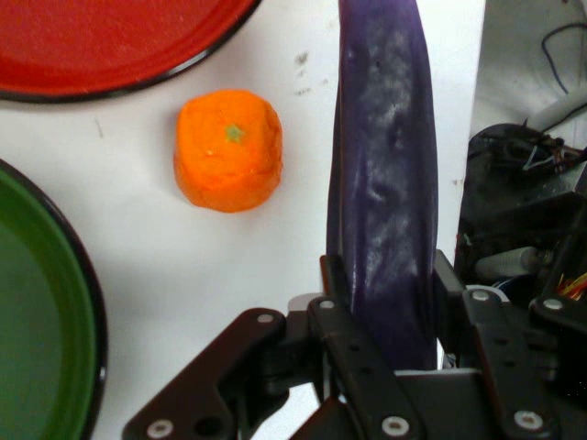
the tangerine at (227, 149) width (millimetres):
52
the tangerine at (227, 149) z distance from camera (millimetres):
261
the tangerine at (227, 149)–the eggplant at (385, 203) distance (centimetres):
10.3
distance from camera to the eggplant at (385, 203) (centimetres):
18.2
